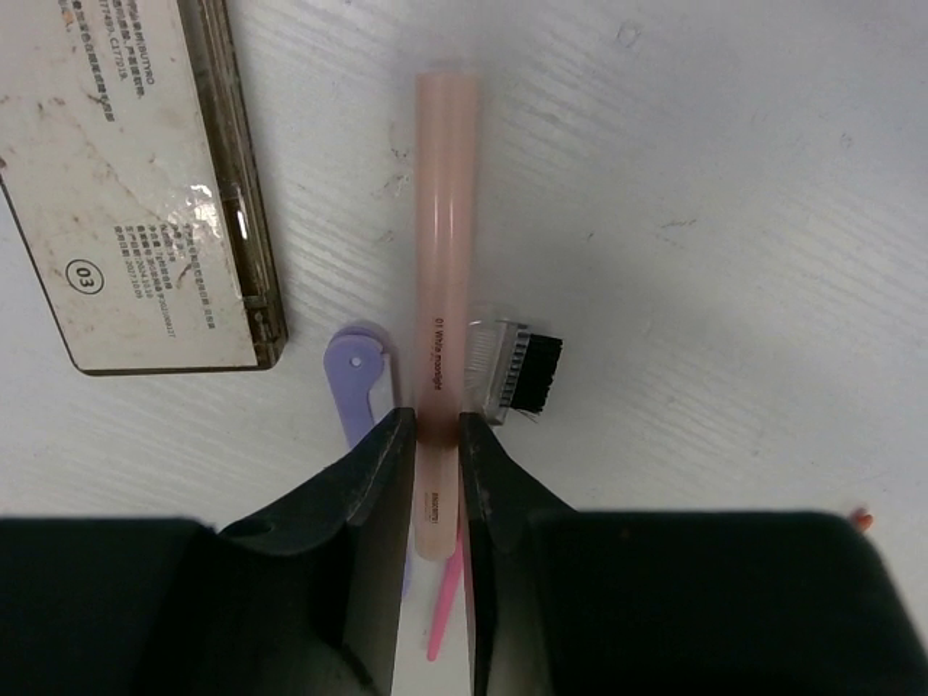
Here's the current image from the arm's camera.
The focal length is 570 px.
How far should the jaws open to grab the pink tube at pixel (445, 94)? Measure in meters. Return JSON.
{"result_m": 0.012}
